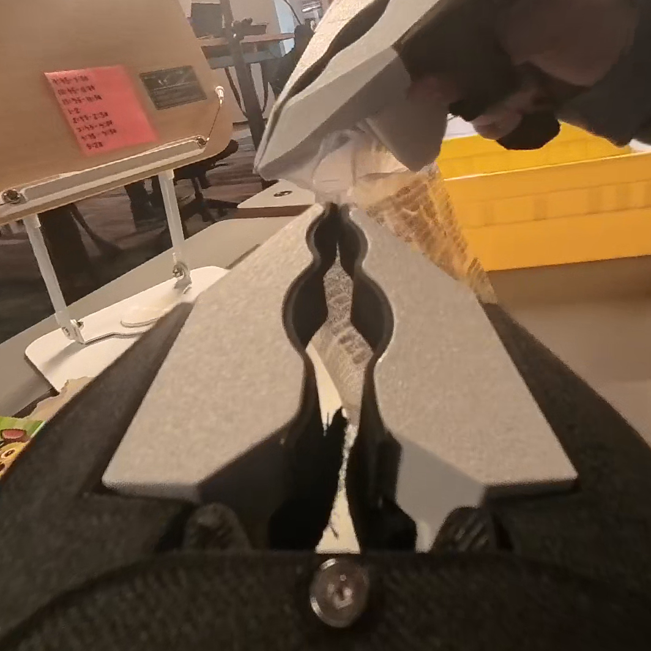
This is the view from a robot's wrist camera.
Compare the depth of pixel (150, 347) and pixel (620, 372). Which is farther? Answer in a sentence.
Pixel (620, 372) sits farther back.
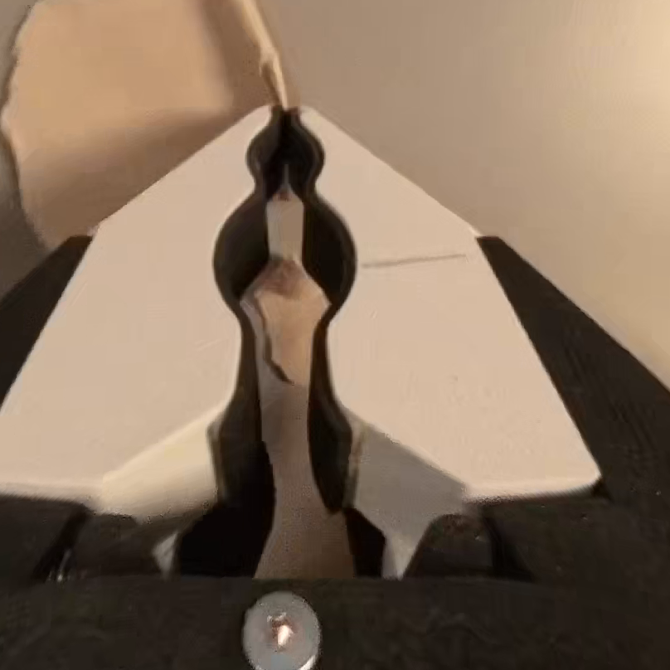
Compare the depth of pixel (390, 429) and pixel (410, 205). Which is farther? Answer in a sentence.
Pixel (410, 205) sits farther back.
